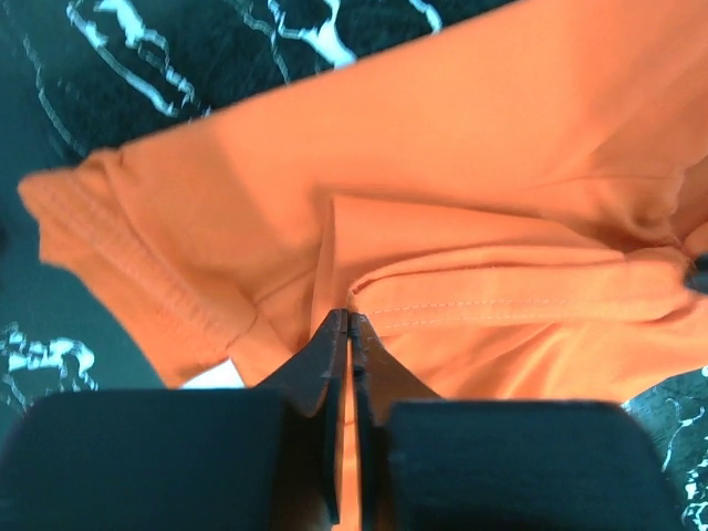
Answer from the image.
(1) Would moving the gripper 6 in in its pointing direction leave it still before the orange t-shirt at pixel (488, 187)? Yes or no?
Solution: no
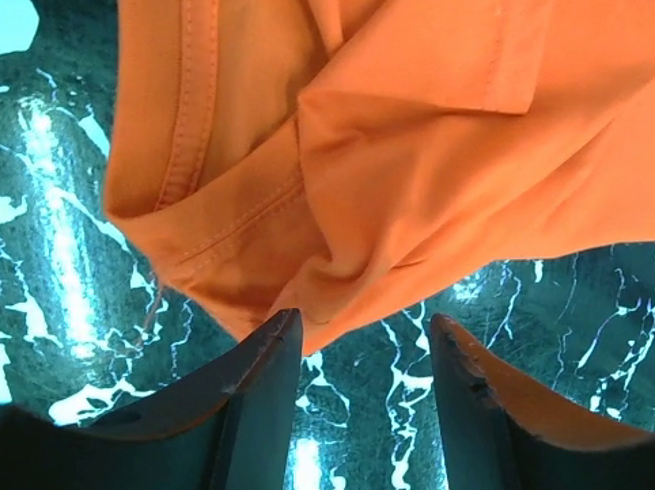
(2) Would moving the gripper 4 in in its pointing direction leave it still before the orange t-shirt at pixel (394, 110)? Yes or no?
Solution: no
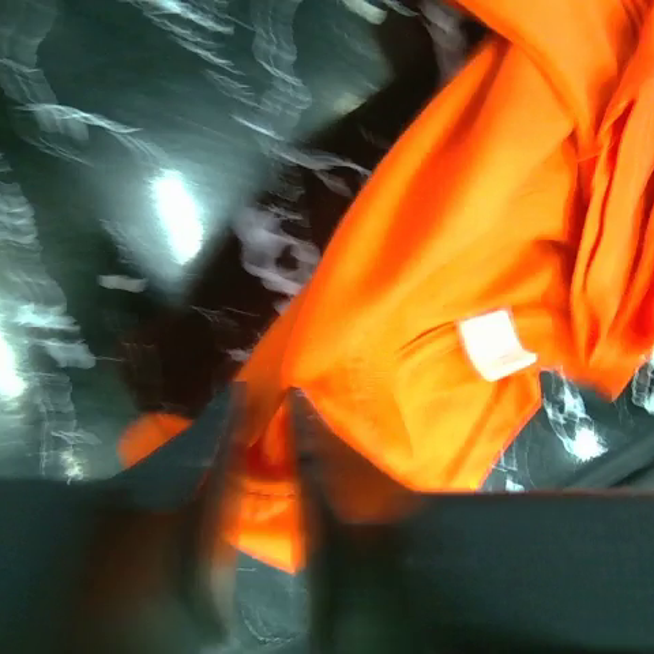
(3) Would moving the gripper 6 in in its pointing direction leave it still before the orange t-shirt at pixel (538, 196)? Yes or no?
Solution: no
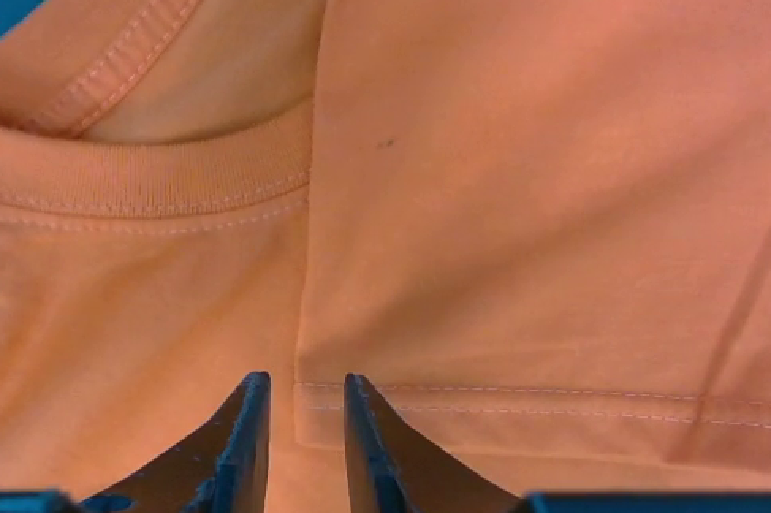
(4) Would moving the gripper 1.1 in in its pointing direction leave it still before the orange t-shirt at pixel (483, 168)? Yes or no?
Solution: yes
